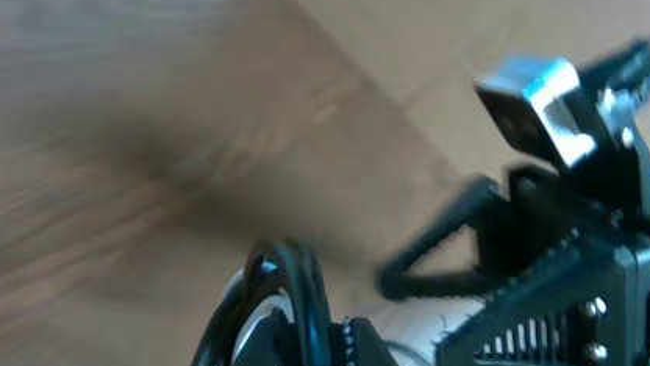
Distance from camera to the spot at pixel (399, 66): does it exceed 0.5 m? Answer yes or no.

Yes.

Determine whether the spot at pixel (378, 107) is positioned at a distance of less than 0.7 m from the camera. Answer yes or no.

No.

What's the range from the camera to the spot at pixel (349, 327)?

0.086 m.

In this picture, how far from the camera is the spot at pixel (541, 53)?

0.845 m.

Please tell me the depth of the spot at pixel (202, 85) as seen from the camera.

0.635 m.

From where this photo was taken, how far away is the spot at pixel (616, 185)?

0.234 m.

